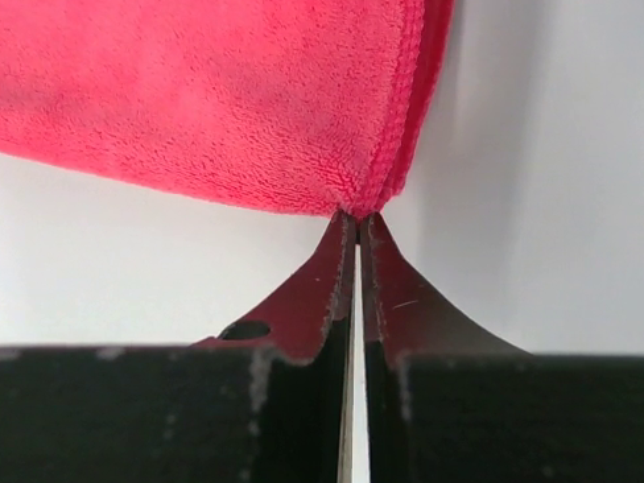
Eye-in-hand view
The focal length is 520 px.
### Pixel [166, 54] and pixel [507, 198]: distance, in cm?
Roughly 14.8 cm.

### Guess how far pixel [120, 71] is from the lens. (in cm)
It's roughly 22.5 cm from the lens.

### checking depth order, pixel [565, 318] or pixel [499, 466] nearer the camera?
I'd say pixel [499, 466].

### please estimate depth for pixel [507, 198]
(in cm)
About 17.6 cm.

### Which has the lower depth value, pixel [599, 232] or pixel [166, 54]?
Pixel [599, 232] sits closer.

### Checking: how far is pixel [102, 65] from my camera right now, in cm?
22.9 cm.

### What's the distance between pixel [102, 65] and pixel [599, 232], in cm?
21.2 cm

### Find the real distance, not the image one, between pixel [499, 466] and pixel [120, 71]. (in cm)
About 23.1 cm apart.

